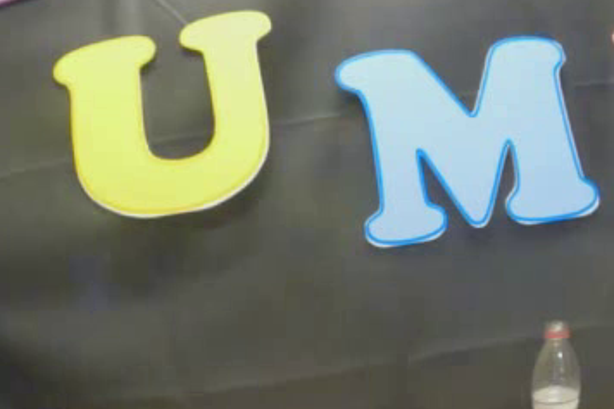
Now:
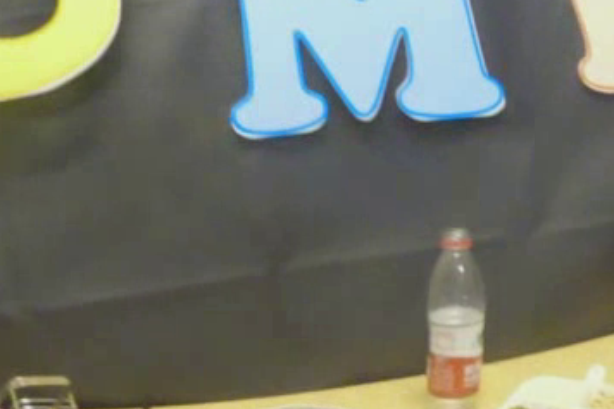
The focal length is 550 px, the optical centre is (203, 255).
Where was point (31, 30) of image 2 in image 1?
[192, 152]
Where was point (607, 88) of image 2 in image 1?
out of view
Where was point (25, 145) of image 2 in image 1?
[189, 251]
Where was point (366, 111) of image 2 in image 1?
[480, 219]
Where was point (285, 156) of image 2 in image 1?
[411, 260]
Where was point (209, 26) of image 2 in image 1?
[343, 145]
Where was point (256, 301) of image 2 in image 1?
[387, 384]
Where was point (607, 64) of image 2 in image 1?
out of view
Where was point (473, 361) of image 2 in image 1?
out of view
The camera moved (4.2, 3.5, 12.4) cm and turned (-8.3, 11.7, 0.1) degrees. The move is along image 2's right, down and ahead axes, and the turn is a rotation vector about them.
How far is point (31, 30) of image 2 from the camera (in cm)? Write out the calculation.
Same point in image 1: (192, 152)
Lens distortion: too large to triangulate
Estimated depth ~ 64.1 cm
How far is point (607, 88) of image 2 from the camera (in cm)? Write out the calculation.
Same point in image 1: out of view, so can't triangulate
Estimated depth ~ 63.7 cm
